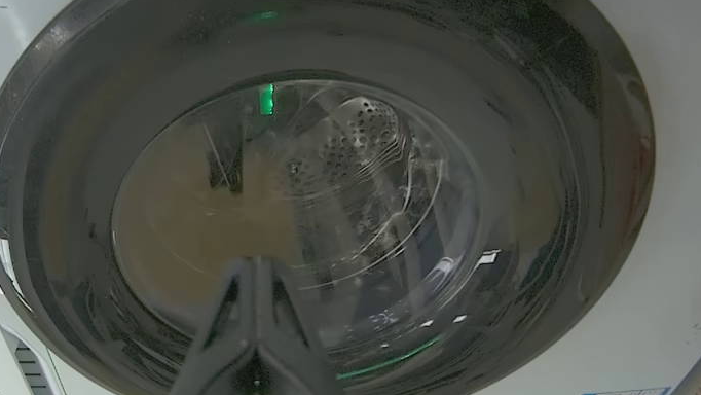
What's the distance to pixel column 199, row 245 from the camera position? [cm] No need to be exact. Digits only.

44

Please tell me whether pixel column 699, row 346 or pixel column 530, row 176 is farther from the camera.

pixel column 699, row 346

Checking: how far is pixel column 369, row 13 from my camera right now? [cm] No need to be exact. Digits only.

29

What's the camera depth reading for pixel column 86, row 308? [cm] No need to be exact. Digits only.

39

